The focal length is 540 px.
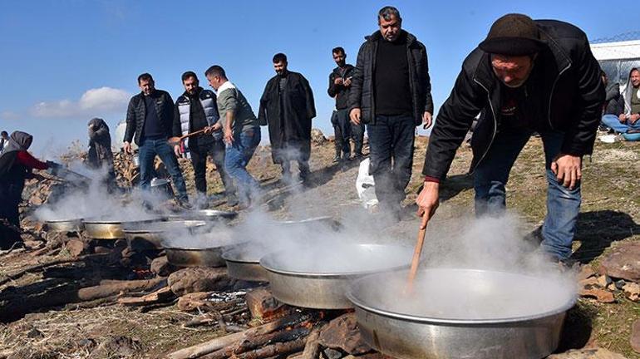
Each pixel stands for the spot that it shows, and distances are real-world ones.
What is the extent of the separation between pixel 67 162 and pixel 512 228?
1593 cm

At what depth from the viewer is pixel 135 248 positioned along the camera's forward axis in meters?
5.59

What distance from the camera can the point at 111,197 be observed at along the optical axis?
10.1 meters

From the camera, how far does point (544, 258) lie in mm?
3551

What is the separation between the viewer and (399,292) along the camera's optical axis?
303 cm

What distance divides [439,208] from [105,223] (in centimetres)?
383

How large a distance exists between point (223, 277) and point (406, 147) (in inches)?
97.6

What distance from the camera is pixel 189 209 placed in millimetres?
7953

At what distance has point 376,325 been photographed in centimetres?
245

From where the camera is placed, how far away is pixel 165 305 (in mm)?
4293

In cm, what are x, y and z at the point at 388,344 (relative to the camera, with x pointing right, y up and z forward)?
(31, -74, 243)

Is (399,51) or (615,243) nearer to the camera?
(615,243)

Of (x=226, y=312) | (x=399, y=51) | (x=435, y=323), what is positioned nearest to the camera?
(x=435, y=323)

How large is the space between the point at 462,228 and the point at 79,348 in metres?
3.19

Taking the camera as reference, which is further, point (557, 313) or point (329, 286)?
point (329, 286)

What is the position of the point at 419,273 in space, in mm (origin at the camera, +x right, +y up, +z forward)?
(565, -537, 3074)

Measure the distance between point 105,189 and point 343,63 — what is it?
5.10 metres

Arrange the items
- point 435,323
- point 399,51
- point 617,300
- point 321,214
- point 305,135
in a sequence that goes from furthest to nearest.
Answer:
1. point 305,135
2. point 321,214
3. point 399,51
4. point 617,300
5. point 435,323

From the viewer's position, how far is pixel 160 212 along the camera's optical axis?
759 centimetres

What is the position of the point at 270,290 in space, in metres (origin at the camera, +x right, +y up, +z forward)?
(-0.33, -0.74, 3.59)

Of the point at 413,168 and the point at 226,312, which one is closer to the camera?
the point at 226,312

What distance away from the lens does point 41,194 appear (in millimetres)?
13445

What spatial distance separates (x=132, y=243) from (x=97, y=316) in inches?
59.7
